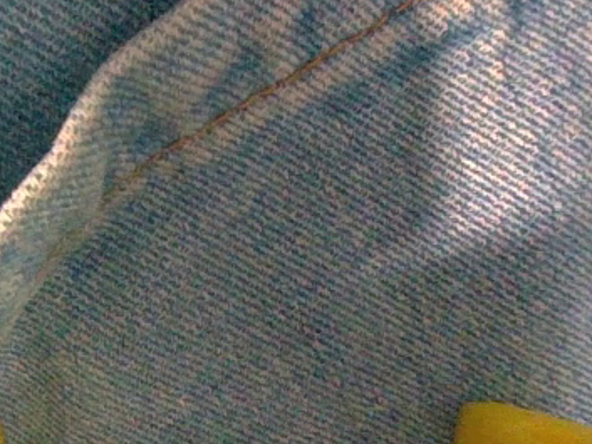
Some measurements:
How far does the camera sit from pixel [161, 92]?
77 mm.
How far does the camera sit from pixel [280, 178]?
88 mm.
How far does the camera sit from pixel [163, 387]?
89 mm.
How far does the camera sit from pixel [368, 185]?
90 mm.
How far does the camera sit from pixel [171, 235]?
85 mm.
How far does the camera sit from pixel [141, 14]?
77 mm.
